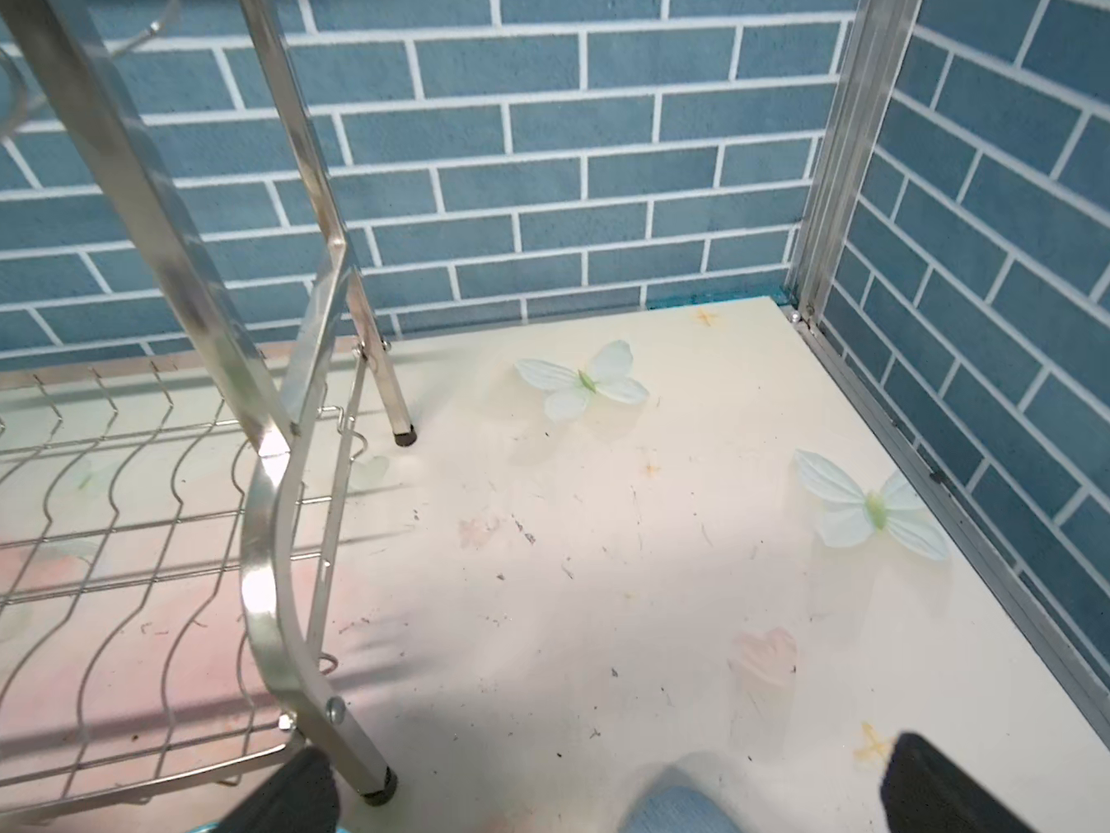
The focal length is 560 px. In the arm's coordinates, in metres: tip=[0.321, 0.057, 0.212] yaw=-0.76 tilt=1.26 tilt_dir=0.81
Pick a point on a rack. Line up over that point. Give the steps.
Rack: at (57, 647)
Where the gripper would land: below the image
Offset right in the image ≈ -0.311 m
Offset up in the image ≈ 0.125 m
Image right, in the arm's axes = (cos(yaw), sin(yaw)) = (cos(-0.76), sin(-0.76)) = (0.725, -0.689)
Image up, in the arm's axes = (-sin(yaw), cos(yaw)) = (0.689, 0.725)
Move = offset right · image right + offset up · image up = -0.311 · (0.725, -0.689) + 0.125 · (0.689, 0.725) = (-0.139, 0.305) m
Goal = tip + move = (0.321, 0.057) + (-0.139, 0.305) = (0.182, 0.362) m
Distance to move = √((-0.139)² + 0.305²) = 0.335 m
Lined up before the move (within 0.02 m)? 0.335 ≥ 0.02, so no
